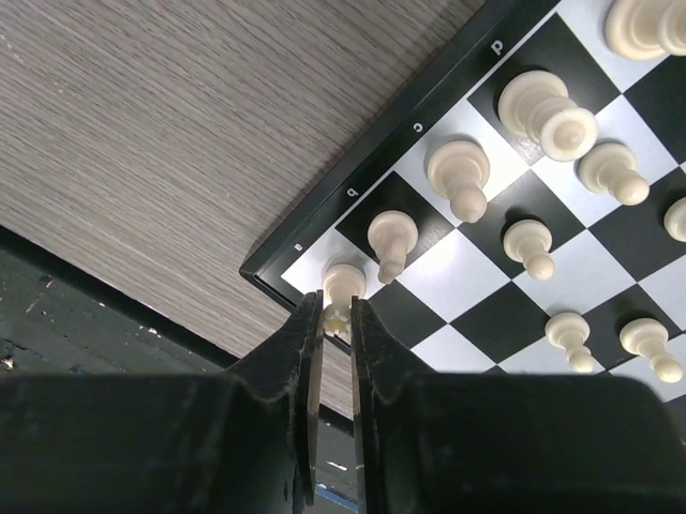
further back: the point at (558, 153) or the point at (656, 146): The point at (656, 146)
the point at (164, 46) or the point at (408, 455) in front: The point at (408, 455)
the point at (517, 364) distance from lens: 18 centimetres
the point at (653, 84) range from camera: 12 centimetres
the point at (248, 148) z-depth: 16 centimetres
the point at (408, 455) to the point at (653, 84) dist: 13 centimetres
